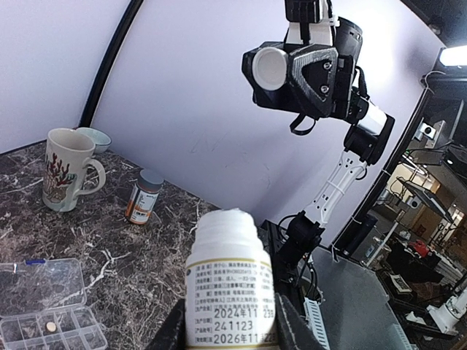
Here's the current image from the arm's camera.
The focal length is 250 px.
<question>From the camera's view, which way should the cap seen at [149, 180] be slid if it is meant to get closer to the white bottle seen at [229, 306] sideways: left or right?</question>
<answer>Right.</answer>
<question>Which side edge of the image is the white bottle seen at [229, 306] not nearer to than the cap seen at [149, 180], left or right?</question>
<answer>Left.</answer>
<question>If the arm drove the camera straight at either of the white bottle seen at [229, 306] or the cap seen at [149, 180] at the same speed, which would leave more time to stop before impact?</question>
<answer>The cap.</answer>
